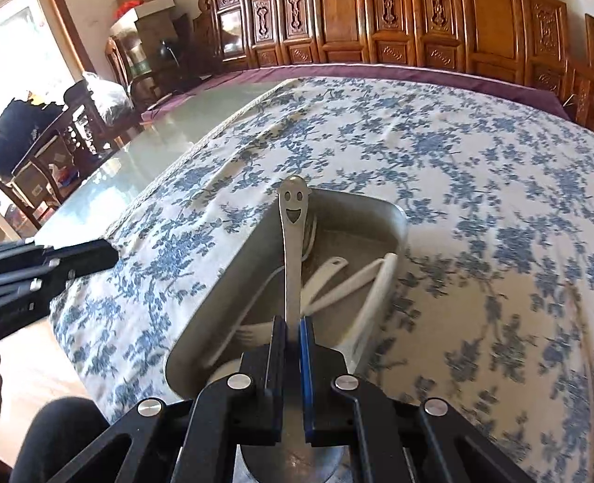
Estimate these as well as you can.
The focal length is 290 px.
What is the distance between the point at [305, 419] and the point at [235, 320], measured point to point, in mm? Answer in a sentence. The Euclidean distance from the point at [305, 419] to the point at [235, 320] measures 175 millimetres.
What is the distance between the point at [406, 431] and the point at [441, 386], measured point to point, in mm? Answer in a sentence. The Euclidean distance from the point at [406, 431] to the point at [441, 386] measures 147 millimetres.
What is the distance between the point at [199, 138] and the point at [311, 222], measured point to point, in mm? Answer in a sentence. The Euclidean distance from the point at [199, 138] to the point at [311, 222] measures 414 millimetres.
